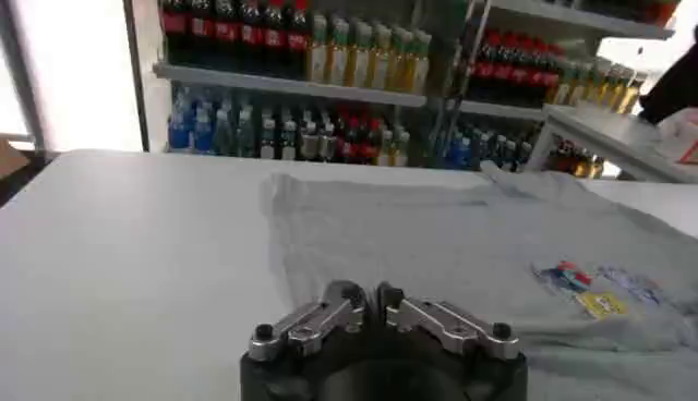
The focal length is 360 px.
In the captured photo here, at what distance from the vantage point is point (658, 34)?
1373 millimetres

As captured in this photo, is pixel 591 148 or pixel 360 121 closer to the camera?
pixel 591 148

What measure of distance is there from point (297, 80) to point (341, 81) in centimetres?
15.4

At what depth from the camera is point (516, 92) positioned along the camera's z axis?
4.558 feet

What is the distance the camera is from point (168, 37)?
1.052m

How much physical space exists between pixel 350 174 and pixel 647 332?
1.186ft

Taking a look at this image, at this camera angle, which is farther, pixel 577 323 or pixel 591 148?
pixel 591 148

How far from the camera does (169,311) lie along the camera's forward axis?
10.36 inches

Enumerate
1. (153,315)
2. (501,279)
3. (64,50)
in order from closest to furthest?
(153,315) → (501,279) → (64,50)

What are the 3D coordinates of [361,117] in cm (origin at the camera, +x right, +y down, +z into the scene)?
(4.3, -33.1, 135.4)

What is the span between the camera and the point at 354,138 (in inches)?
51.41

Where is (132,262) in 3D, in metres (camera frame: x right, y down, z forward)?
(-0.182, 0.048, 0.299)

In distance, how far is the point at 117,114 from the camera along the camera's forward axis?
1.682 m

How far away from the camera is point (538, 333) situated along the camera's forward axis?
0.301m

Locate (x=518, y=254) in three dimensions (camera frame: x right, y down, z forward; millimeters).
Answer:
(190, 56, 405)

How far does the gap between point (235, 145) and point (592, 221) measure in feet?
3.476

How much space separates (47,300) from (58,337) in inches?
1.52

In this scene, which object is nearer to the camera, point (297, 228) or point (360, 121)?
point (297, 228)

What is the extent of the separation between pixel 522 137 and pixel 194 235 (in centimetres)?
154.5

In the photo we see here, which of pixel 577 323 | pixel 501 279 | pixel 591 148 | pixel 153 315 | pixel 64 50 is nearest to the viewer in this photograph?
pixel 153 315

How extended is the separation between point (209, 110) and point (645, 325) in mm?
1244

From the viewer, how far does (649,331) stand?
325 millimetres

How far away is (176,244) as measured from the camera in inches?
12.81
